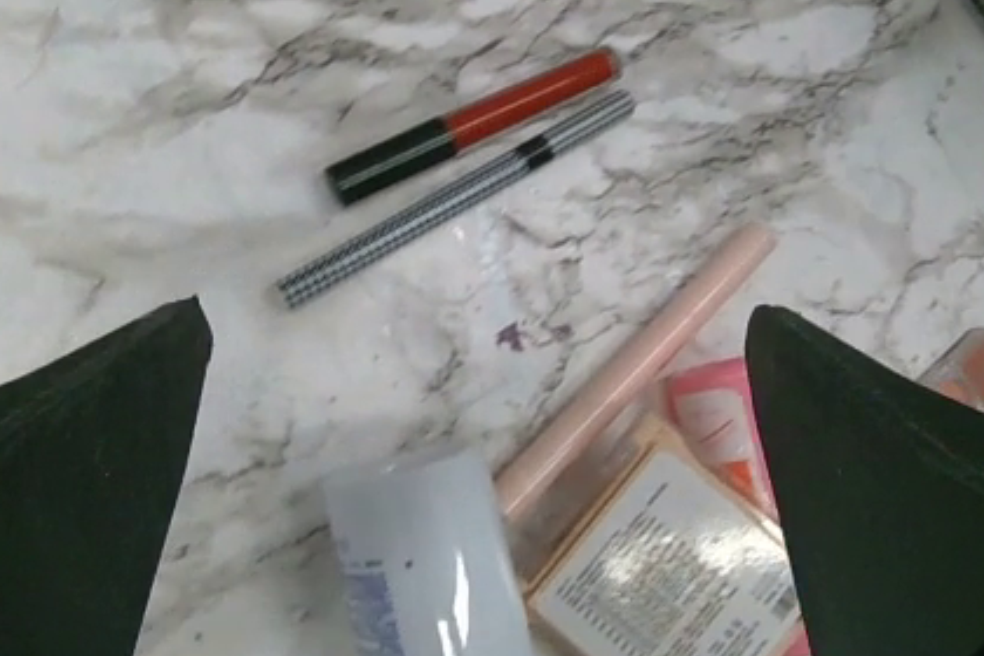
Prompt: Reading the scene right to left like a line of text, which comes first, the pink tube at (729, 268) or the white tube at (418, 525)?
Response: The pink tube.

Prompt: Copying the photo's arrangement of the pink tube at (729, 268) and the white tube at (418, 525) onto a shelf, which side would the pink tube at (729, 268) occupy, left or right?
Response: Right.

